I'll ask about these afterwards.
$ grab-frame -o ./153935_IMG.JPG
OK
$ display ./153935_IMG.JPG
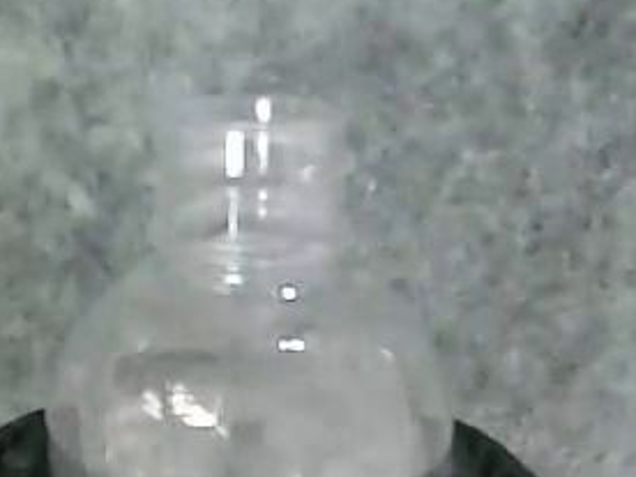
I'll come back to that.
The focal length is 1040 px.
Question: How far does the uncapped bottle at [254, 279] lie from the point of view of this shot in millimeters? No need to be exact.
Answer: Around 121 millimetres

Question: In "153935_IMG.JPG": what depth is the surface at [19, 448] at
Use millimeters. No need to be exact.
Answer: Around 116 millimetres

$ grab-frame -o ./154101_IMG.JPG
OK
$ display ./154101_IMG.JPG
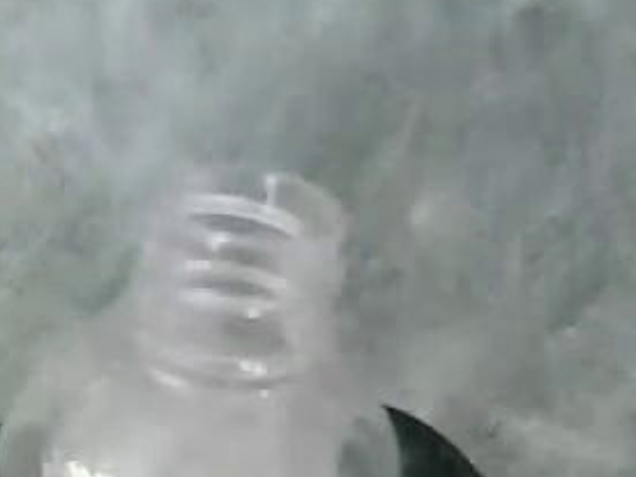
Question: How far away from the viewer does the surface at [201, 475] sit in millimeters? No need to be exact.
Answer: Around 121 millimetres

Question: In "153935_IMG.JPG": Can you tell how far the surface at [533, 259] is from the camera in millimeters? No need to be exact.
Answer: Around 138 millimetres

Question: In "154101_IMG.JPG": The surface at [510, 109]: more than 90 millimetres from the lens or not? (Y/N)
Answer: Y

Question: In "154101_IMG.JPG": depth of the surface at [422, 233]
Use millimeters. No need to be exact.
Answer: Around 133 millimetres

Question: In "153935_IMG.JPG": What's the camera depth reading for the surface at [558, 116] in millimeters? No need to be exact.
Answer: Around 134 millimetres

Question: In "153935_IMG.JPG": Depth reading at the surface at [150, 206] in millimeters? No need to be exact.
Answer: Around 121 millimetres

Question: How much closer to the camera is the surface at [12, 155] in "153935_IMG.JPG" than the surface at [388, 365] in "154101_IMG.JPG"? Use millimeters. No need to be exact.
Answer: 20 millimetres

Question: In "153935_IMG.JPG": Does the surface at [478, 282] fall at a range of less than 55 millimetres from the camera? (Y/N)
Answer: N

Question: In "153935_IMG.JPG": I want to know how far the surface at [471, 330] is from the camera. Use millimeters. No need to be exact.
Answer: Around 138 millimetres

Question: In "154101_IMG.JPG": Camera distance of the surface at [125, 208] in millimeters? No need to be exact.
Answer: Around 130 millimetres

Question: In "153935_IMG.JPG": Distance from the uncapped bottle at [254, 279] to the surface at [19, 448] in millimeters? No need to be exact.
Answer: Around 33 millimetres

